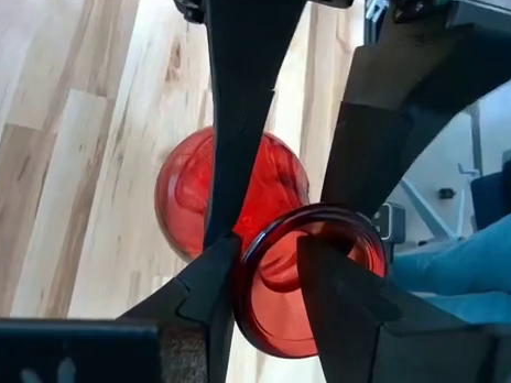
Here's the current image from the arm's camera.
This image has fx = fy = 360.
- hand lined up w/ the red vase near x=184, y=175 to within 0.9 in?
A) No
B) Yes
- A
